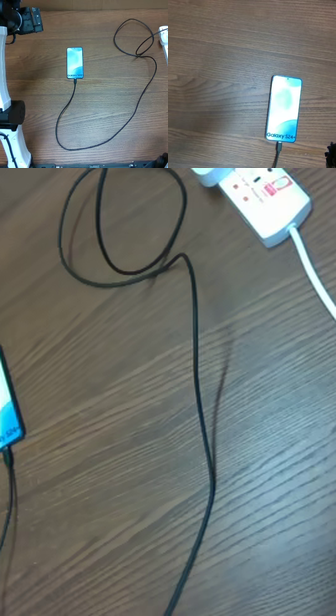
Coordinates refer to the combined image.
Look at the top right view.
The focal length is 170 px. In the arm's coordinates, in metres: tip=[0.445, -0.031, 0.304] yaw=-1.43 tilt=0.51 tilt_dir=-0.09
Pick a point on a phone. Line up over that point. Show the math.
Phone: pixel (283, 108)
Going straight down, the gripper lands at: (219, 113)
Error right in the picture ≈ 0.153 m
Error up in the picture ≈ 0.014 m
Picture right, in the arm's axes = (cos(yaw), sin(yaw)) = (cos(-1.43), sin(-1.43)) = (0.140, -0.990)
Picture up, in the arm's axes = (-sin(yaw), cos(yaw)) = (0.990, 0.140)
Move = error right · picture right + error up · picture up = 0.153 · (0.140, -0.990) + 0.014 · (0.990, 0.140) = (0.035, -0.150) m
New position = tip + move = (0.445, -0.031) + (0.035, -0.150) = (0.480, -0.181) m
Distance to move = √(0.035² + (-0.150)²) = 0.154 m
Lined up before moving (within 0.02 m)? 0.154 ≥ 0.02, so no
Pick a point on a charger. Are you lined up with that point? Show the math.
Charger: pixel (278, 148)
Going straight down, the gripper lands at: (219, 113)
Error right in the picture ≈ 0.145 m
Error up in the picture ≈ -0.084 m
Picture right, in the arm's axes = (cos(yaw), sin(yaw)) = (cos(-1.43), sin(-1.43)) = (0.140, -0.990)
Picture up, in the arm's axes = (-sin(yaw), cos(yaw)) = (0.990, 0.140)
Move = error right · picture right + error up · picture up = 0.145 · (0.140, -0.990) + (-0.084) · (0.990, 0.140) = (-0.063, -0.155) m
New position = tip + move = (0.445, -0.031) + (-0.063, -0.155) = (0.382, -0.186) m
Distance to move = √((-0.063)² + (-0.155)²) = 0.167 m
Lined up (within 0.02 m)? 0.167 ≥ 0.02, so no
